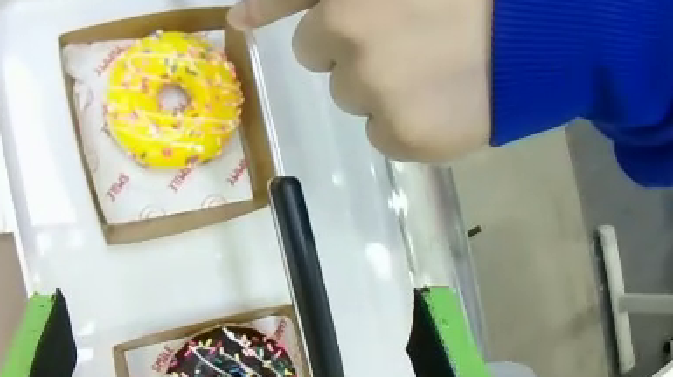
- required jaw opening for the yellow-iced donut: 8.9 cm
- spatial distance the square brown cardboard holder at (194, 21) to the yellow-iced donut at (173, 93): 5.3 cm
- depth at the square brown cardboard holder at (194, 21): 44.4 cm
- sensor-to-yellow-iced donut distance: 43.6 cm
